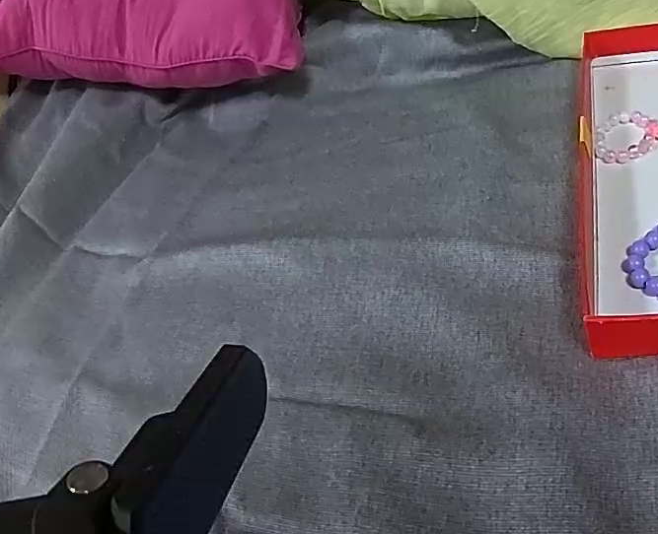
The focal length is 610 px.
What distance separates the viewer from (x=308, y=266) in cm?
35.7

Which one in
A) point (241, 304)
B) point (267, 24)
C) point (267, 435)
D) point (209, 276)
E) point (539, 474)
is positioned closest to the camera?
point (539, 474)

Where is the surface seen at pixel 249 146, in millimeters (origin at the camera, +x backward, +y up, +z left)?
(-518, 102, 71)

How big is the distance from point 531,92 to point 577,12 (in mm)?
74

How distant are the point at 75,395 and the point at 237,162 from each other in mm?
237

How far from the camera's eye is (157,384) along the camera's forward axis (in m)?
0.34

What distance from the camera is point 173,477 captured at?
0.08 meters

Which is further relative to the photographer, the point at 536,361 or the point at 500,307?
the point at 500,307

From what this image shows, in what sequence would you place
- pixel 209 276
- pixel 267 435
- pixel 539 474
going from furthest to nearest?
1. pixel 209 276
2. pixel 267 435
3. pixel 539 474

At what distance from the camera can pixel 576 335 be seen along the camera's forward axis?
259 mm

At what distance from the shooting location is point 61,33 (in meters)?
0.53

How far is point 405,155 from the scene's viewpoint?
1.351 feet

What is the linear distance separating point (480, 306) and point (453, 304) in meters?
0.01

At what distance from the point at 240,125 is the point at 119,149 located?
0.13 meters

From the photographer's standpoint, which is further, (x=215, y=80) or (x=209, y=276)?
(x=215, y=80)

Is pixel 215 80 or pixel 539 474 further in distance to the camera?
pixel 215 80

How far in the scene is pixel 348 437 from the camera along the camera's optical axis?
0.861 ft

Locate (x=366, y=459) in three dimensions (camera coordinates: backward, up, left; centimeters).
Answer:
(-25.1, -8.2, -1.3)

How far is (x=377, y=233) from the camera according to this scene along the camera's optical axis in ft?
1.18

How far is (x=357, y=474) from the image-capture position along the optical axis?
9.75 inches

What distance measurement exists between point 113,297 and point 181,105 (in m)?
0.27

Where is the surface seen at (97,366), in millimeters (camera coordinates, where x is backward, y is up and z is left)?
(-372, -66, 153)

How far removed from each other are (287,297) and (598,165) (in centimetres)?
19.9
